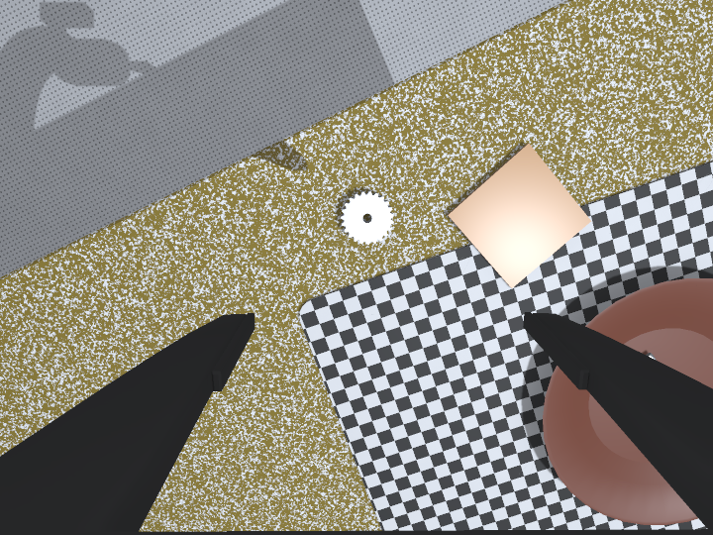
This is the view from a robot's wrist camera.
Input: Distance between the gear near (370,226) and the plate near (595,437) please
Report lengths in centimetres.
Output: 23.4 centimetres.
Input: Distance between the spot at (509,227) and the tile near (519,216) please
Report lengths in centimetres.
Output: 1.0 centimetres.
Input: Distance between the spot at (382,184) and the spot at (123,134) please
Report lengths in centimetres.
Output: 102.7 centimetres.
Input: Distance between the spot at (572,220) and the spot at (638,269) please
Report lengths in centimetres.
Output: 6.3 centimetres.
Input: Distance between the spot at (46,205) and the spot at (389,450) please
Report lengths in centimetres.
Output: 115.6 centimetres.
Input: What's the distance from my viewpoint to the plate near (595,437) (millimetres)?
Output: 363 millimetres.
